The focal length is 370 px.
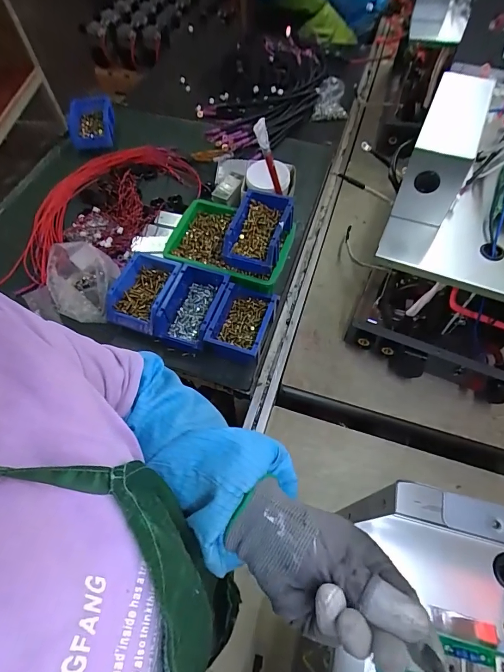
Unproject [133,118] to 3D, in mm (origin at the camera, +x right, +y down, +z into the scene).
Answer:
(-363, -668, 1132)

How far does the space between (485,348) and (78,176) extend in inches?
40.67

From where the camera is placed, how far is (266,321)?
2.352 ft

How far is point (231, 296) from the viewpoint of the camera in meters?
0.758

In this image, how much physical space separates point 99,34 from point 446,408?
2.600 meters

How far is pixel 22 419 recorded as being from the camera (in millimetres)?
201

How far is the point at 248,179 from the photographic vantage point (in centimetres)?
81.8

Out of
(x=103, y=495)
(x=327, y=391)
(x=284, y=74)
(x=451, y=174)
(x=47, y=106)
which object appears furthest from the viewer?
(x=47, y=106)

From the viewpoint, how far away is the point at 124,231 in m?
0.846

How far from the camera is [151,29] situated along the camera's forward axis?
78.83 inches

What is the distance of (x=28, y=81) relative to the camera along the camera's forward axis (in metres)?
1.616

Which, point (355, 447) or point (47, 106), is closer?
point (355, 447)

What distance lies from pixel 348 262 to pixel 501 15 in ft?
1.837

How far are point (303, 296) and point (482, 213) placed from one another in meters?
0.379

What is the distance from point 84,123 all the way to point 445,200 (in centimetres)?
96.9

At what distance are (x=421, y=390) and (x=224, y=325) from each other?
400mm

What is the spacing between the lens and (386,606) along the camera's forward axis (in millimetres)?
223

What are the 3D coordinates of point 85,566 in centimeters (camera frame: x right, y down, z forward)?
(-8.9, 12.4, 19.8)

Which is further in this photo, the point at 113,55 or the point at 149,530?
the point at 113,55

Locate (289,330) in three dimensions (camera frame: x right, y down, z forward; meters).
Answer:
(0.080, -0.012, 0.782)

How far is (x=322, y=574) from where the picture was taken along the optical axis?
0.240 meters

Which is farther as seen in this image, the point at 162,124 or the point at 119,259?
the point at 162,124

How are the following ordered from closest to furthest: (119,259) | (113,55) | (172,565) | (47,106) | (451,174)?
(172,565) < (451,174) < (119,259) < (47,106) < (113,55)
